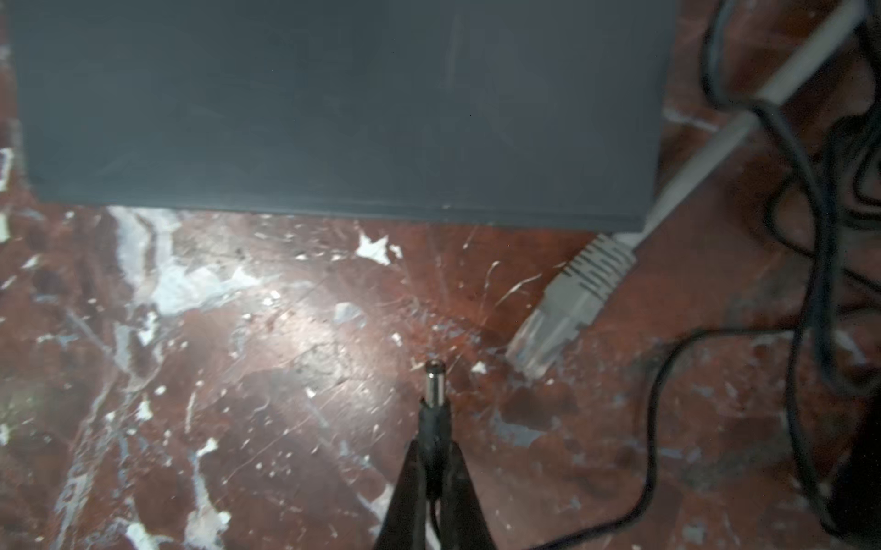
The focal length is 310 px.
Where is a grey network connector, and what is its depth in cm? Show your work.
Location: (579, 289)
Edge pixels: (514, 367), (622, 243)
Size in the image = sqrt((622 - 514)^2 + (367 - 243)^2) = 164 px
Physical size ≈ 4.5 cm
Distance from the camera = focal length * physical size / size in the image = 310 * 4.5 / 164 = 8.5 cm
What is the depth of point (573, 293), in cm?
8.7
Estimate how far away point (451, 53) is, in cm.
6.9
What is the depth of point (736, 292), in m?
0.095
